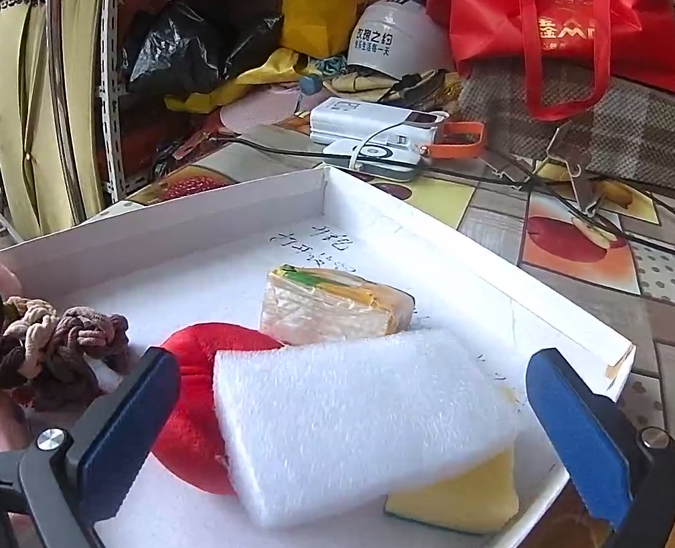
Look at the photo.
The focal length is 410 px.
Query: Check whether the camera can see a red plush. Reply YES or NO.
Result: YES
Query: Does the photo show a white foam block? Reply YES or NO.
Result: YES
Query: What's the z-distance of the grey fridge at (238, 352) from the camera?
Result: I can't answer that: there isn't a grey fridge in the photo.
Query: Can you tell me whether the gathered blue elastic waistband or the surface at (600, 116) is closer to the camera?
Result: I can't see the gathered blue elastic waistband here.
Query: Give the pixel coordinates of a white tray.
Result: (198, 239)
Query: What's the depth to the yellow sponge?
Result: roughly 4.7 inches
